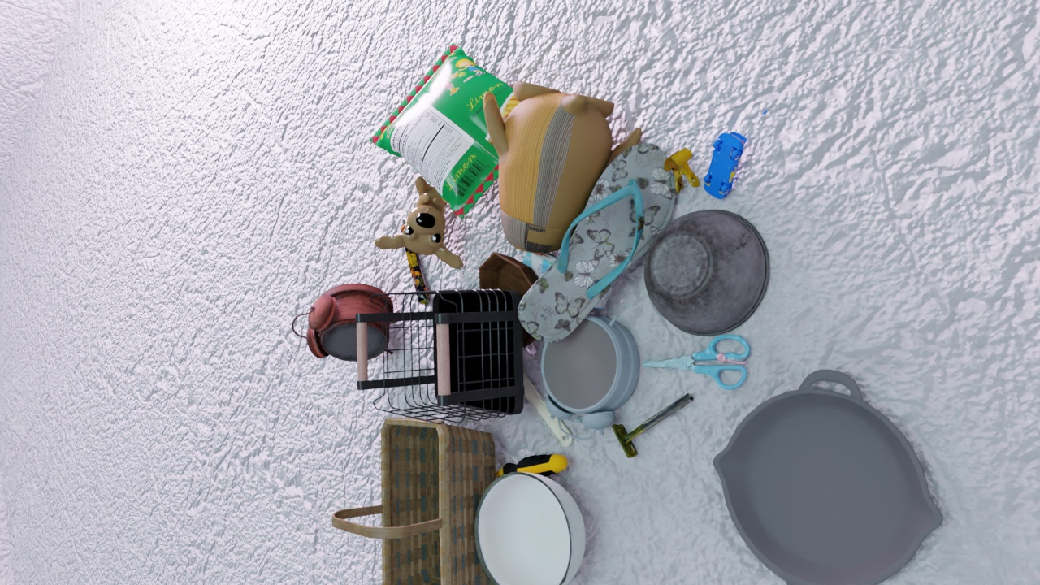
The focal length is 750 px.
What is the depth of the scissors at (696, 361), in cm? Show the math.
Edges: (645, 361), (738, 388)
Actual size parallel to the image plane: about 10.9 cm
Size in pixels = sqrt((738 - 645)^2 + (388 - 361)^2) = 97 px
Distance from the camera = focal length * actual size / size in pixels = 750 * 10.9 / 97 = 84.3 cm
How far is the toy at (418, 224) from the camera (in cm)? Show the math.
Edges: (419, 177), (461, 268)
Actual size parallel to the image plane: about 14.8 cm
Size in pixels = sqrt((461 - 419)^2 + (268 - 177)^2) = 100 px
Distance from the camera = focal length * actual size / size in pixels = 750 * 14.8 / 100 = 111.0 cm
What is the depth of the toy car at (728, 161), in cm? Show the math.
Edges: (735, 131), (712, 196)
Actual size parallel to the image plane: about 7.8 cm
Size in pixels = sqrt((735 - 712)^2 + (196 - 131)^2) = 69 px
Distance from the camera = focal length * actual size / size in pixels = 750 * 7.8 / 69 = 84.8 cm
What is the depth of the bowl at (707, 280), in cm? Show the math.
Edges: (708, 209), (708, 336)
Actual size parallel to the image plane: about 14.0 cm
Size in pixels = 336 - 209 = 127 px
Distance from the camera = focal length * actual size / size in pixels = 750 * 14.0 / 127 = 82.7 cm
